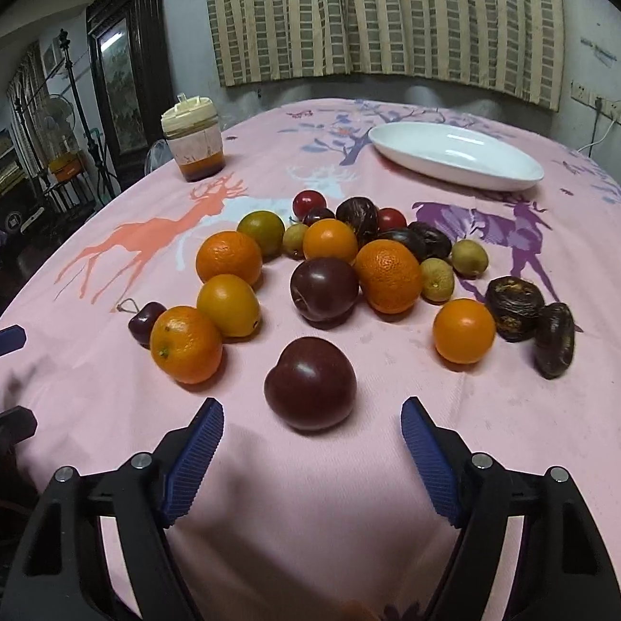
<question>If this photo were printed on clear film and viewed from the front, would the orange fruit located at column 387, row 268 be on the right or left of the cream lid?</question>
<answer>right</answer>
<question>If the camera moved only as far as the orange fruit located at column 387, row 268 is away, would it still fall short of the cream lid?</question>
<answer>yes</answer>
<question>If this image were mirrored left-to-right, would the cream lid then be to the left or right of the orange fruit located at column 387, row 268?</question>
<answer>right</answer>
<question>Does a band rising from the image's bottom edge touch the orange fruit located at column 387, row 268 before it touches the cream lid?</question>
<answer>yes</answer>
